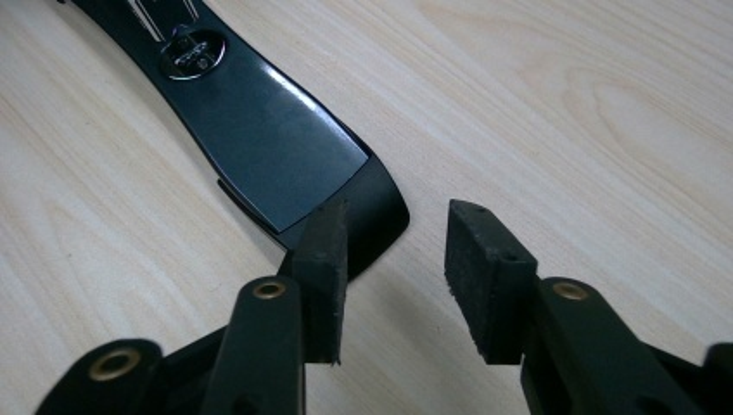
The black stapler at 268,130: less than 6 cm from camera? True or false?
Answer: false
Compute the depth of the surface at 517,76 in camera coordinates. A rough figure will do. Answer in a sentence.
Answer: The surface at 517,76 lies at roughly 17 cm from the camera.
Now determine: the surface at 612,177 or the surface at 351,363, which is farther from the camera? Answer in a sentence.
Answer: For the surface at 612,177 versus the surface at 351,363, the deeper object is the surface at 612,177.
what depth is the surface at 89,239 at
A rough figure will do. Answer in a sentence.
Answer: Relative to the camera, the surface at 89,239 sits at a depth of 14 cm.
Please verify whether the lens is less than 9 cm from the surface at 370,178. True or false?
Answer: false
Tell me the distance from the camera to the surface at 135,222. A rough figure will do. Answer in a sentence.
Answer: The distance from the camera to the surface at 135,222 comes out to 14 cm.
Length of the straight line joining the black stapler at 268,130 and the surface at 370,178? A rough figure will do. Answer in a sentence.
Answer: The vector from the black stapler at 268,130 to the surface at 370,178 has a length of 4 cm.
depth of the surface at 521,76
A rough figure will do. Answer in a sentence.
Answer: The surface at 521,76 lies at roughly 17 cm from the camera.
